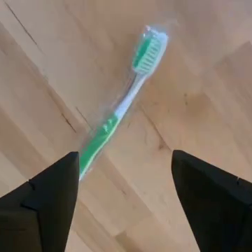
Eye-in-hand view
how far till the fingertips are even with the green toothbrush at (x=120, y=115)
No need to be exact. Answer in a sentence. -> Only counting the approach direction, the green toothbrush at (x=120, y=115) is forward of the fingertip plane by 8 cm.
